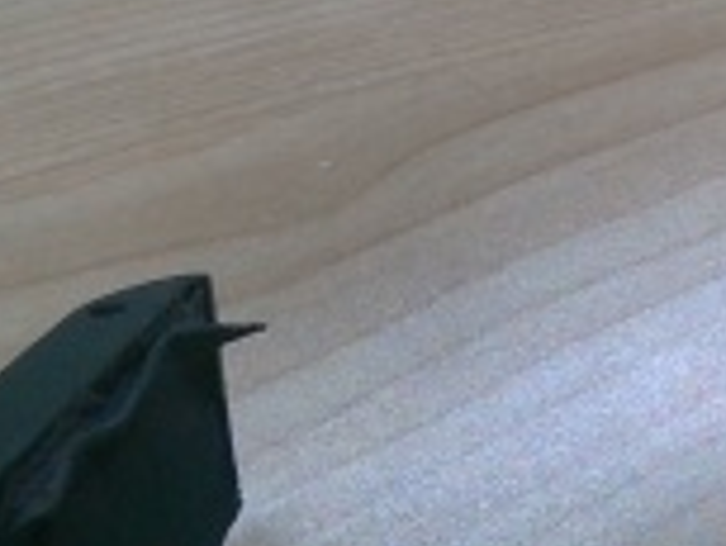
distance from the spot at pixel (514, 168) to the spot at pixel (486, 500) (mm) = 52
camera-to-spot at pixel (116, 372) distance (mm) = 86
line length the spot at pixel (7, 230) to the spot at pixel (685, 2) (mm) = 111
estimated 3D distance, the spot at pixel (609, 2) to the spot at pixel (201, 35) (mm) = 65
the spot at pixel (486, 500) camera range (mm) = 127
lens-to-spot at pixel (7, 230) distance (mm) = 149
viewer distance to the spot at pixel (609, 2) (mm) = 171
sensor-to-spot at pixel (201, 35) distance (mm) = 166
